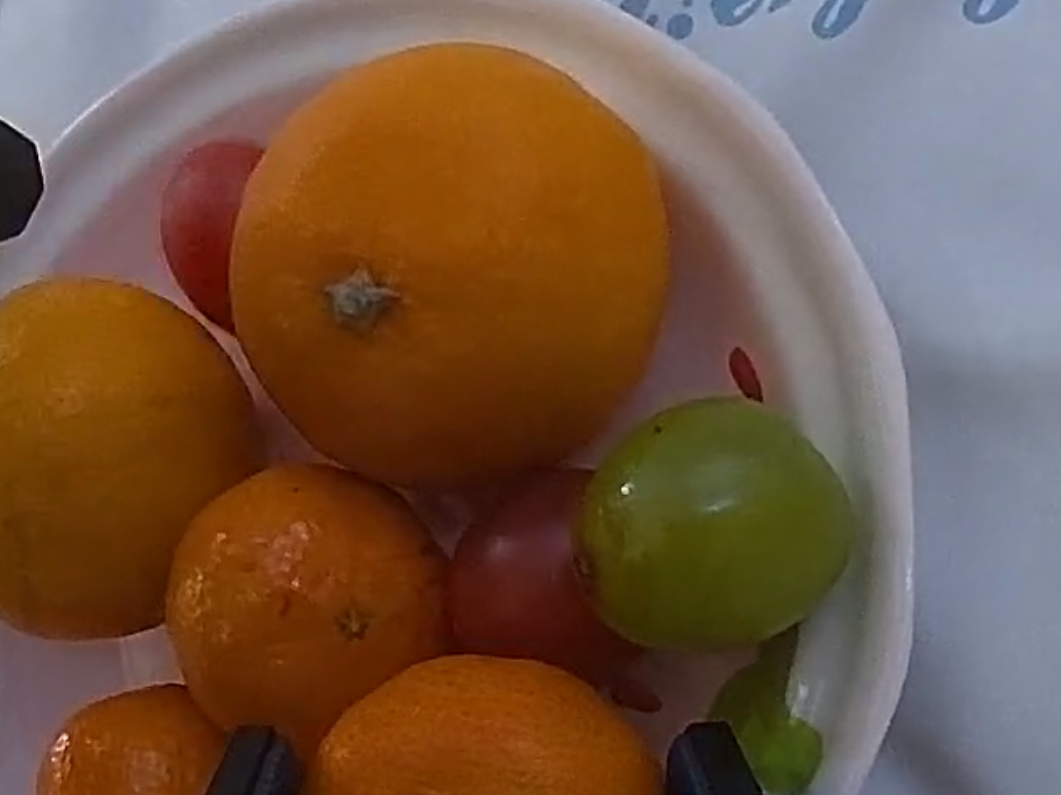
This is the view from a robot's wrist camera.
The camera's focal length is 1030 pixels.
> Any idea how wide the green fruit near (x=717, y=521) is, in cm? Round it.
About 3 cm.
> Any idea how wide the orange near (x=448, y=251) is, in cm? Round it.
About 6 cm.
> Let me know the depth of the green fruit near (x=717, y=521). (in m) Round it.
0.11 m, roughly.
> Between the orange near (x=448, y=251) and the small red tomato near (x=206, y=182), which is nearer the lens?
The orange sits closer.
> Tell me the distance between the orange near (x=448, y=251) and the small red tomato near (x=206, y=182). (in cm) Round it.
Roughly 7 cm in a straight line.
